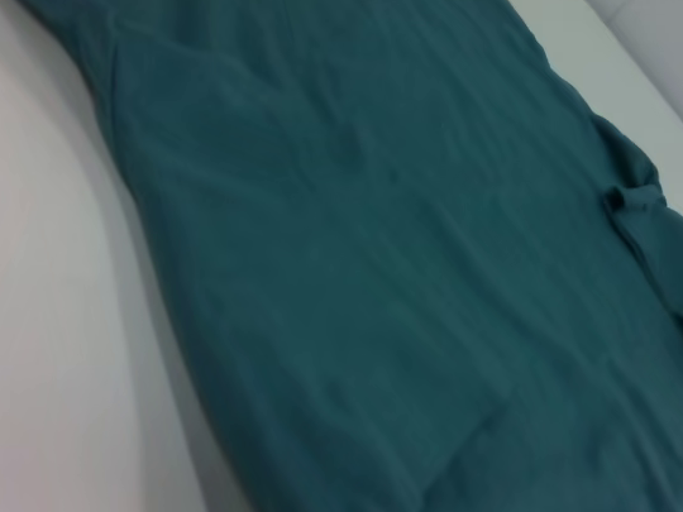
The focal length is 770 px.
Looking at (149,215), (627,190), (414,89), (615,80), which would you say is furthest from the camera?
(615,80)

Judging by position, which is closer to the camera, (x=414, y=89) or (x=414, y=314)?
(x=414, y=314)

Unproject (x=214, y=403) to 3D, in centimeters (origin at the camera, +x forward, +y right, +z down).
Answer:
(23.1, -3.8, 4.4)

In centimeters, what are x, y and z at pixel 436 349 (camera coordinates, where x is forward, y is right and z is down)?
(31.3, 3.9, 3.8)

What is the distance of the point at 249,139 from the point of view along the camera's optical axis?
328mm

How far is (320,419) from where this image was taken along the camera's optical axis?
249 mm

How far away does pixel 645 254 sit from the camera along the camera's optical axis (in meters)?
0.509

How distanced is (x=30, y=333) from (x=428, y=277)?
0.594ft

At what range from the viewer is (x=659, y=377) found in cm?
41.9

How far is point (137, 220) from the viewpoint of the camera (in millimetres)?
263

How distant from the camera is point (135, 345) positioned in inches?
9.01

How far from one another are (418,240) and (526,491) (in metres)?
0.123

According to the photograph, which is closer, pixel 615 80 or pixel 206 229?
pixel 206 229

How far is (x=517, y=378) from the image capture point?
1.099ft

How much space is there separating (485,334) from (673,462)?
0.392 feet

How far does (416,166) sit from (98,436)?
0.246 meters

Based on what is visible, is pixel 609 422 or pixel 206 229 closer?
pixel 206 229

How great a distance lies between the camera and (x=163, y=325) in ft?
0.792

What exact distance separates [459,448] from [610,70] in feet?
2.126

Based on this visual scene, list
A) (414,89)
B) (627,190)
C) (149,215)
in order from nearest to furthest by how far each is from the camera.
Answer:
(149,215) → (414,89) → (627,190)

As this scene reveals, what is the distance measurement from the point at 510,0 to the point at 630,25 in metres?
0.266

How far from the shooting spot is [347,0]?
49.2 cm

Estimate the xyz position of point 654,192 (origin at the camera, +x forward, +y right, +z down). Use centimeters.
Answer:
(56.4, 22.8, -4.6)
